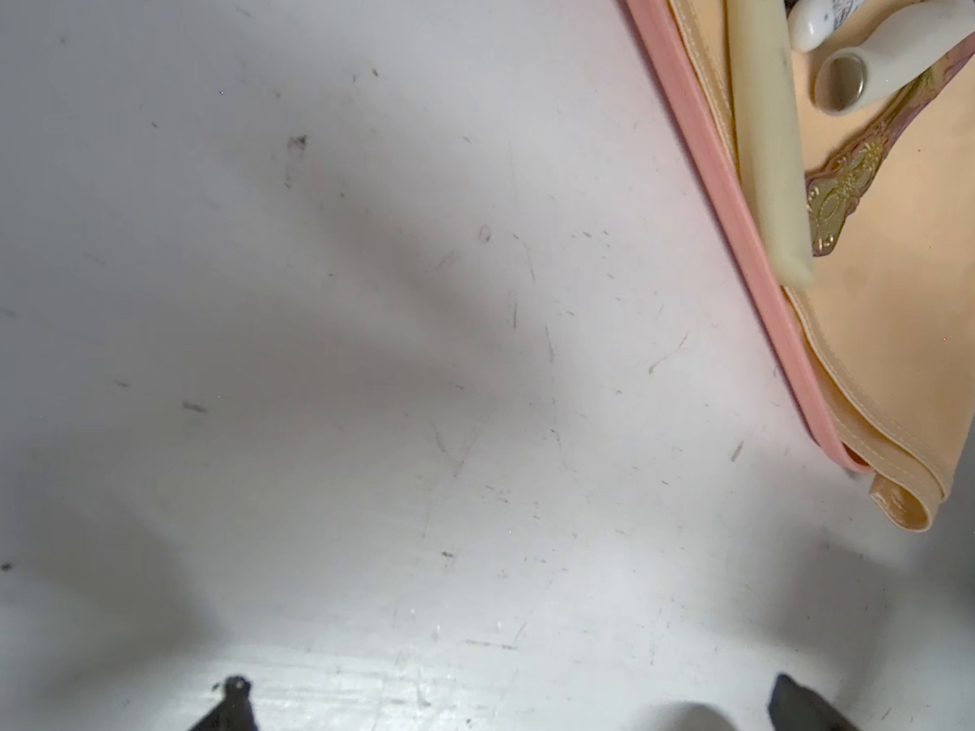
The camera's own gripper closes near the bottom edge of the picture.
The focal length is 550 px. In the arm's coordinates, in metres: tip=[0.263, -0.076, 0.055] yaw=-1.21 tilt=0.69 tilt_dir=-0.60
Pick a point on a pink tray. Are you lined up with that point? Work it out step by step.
Pink tray: pixel (651, 2)
Spot straight below the gripper: (416, 615)
Error right in the image ~ 0.064 m
Error up in the image ~ 0.145 m
Image right, in the arm's axes = (cos(yaw), sin(yaw)) = (cos(-1.21), sin(-1.21)) = (0.353, -0.936)
Image up, in the arm's axes = (-sin(yaw), cos(yaw)) = (0.936, 0.353)
Move = error right * image right + error up * image up = 0.064 * (0.353, -0.936) + 0.145 * (0.936, 0.353) = (0.158, -0.009) m
Goal = tip + move = (0.263, -0.076) + (0.158, -0.009) = (0.421, -0.085) m
Length of the move = sqrt(0.158**2 + (-0.009)**2) = 0.158 m
Lined up (within 0.02 m)? 0.158 >= 0.02, so no
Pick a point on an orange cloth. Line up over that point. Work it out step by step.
Orange cloth: pixel (905, 309)
Spot straight below the gripper: (416, 615)
Error right in the image ~ 0.211 m
Error up in the image ~ 0.075 m
Image right, in the arm's axes = (cos(yaw), sin(yaw)) = (cos(-1.21), sin(-1.21)) = (0.353, -0.936)
Image up, in the arm's axes = (-sin(yaw), cos(yaw)) = (0.936, 0.353)
Move = error right * image right + error up * image up = 0.211 * (0.353, -0.936) + 0.075 * (0.936, 0.353) = (0.145, -0.171) m
Goal = tip + move = (0.263, -0.076) + (0.145, -0.171) = (0.408, -0.247) m
Length of the move = sqrt(0.145**2 + (-0.171)**2) = 0.224 m
Lined up before the move (within 0.02 m)? 0.224 >= 0.02, so no
